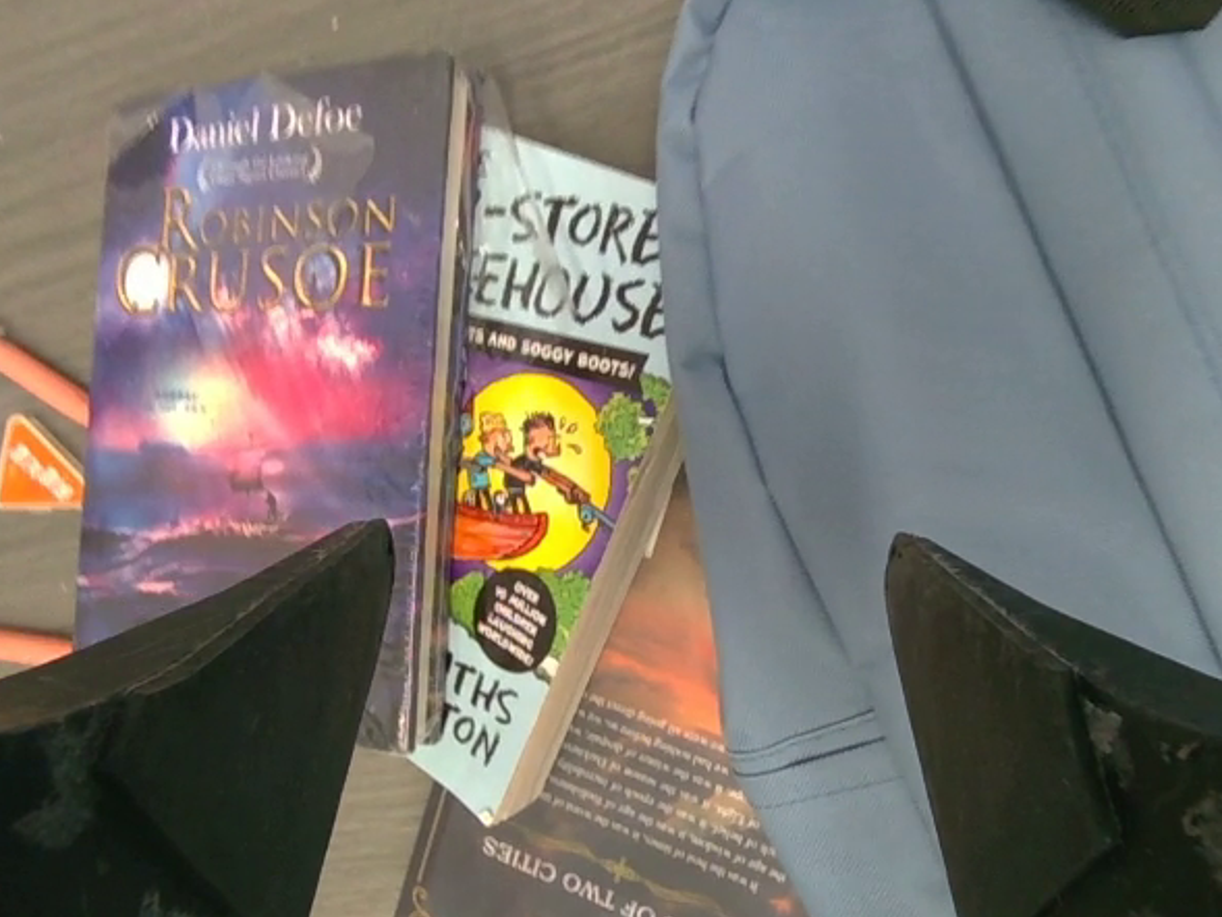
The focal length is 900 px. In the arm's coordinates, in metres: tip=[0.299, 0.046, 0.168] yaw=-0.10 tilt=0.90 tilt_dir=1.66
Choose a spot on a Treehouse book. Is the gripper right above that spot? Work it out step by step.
Treehouse book: at (569, 366)
Spot straight below the gripper: (715, 511)
Gap right in the picture ≈ -0.049 m
Gap up in the picture ≈ 0.040 m
Picture right, in the arm's axes = (cos(yaw), sin(yaw)) = (cos(-0.10), sin(-0.10)) = (0.995, -0.100)
Picture up, in the arm's axes = (-sin(yaw), cos(yaw)) = (0.100, 0.995)
Move = gap right × picture right + gap up × picture up = -0.049 × (0.995, -0.100) + 0.040 × (0.100, 0.995) = (-0.045, 0.045) m
Goal = tip + move = (0.299, 0.046) + (-0.045, 0.045) = (0.254, 0.091) m
Distance to move = √((-0.045)² + 0.045²) = 0.064 m
Lined up (within 0.02 m)? 0.064 ≥ 0.02, so no
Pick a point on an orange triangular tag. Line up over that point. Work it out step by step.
Orange triangular tag: at (38, 486)
Spot straight below the gripper: (715, 511)
Gap right in the picture ≈ -0.278 m
Gap up in the picture ≈ -0.002 m
Picture right, in the arm's axes = (cos(yaw), sin(yaw)) = (cos(-0.10), sin(-0.10)) = (0.995, -0.100)
Picture up, in the arm's axes = (-sin(yaw), cos(yaw)) = (0.100, 0.995)
Move = gap right × picture right + gap up × picture up = -0.278 × (0.995, -0.100) + (-0.002) × (0.100, 0.995) = (-0.277, 0.026) m
Goal = tip + move = (0.299, 0.046) + (-0.277, 0.026) = (0.022, 0.072) m
Distance to move = √((-0.277)² + 0.026²) = 0.278 m
Lined up before the move (within 0.02 m)? 0.278 ≥ 0.02, so no
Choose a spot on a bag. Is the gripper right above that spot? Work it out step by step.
Bag: at (1094, 283)
Spot straight below the gripper: (715, 511)
Gap right in the picture ≈ 0.091 m
Gap up in the picture ≈ 0.056 m
Picture right, in the arm's axes = (cos(yaw), sin(yaw)) = (cos(-0.10), sin(-0.10)) = (0.995, -0.100)
Picture up, in the arm's axes = (-sin(yaw), cos(yaw)) = (0.100, 0.995)
Move = gap right × picture right + gap up × picture up = 0.091 × (0.995, -0.100) + 0.056 × (0.100, 0.995) = (0.096, 0.047) m
Goal = tip + move = (0.299, 0.046) + (0.096, 0.047) = (0.395, 0.093) m
Distance to move = √(0.096² + 0.047²) = 0.107 m
Lined up (within 0.02 m)? 0.107 ≥ 0.02, so no
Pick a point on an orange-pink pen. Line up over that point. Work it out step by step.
Orange-pink pen: at (13, 362)
Spot straight below the gripper: (715, 511)
Gap right in the picture ≈ -0.290 m
Gap up in the picture ≈ 0.048 m
Picture right, in the arm's axes = (cos(yaw), sin(yaw)) = (cos(-0.10), sin(-0.10)) = (0.995, -0.100)
Picture up, in the arm's axes = (-sin(yaw), cos(yaw)) = (0.100, 0.995)
Move = gap right × picture right + gap up × picture up = -0.290 × (0.995, -0.100) + 0.048 × (0.100, 0.995) = (-0.284, 0.077) m
Goal = tip + move = (0.299, 0.046) + (-0.284, 0.077) = (0.015, 0.123) m
Distance to move = √((-0.284)² + 0.077²) = 0.294 m
Lined up before the move (within 0.02 m)? 0.294 ≥ 0.02, so no
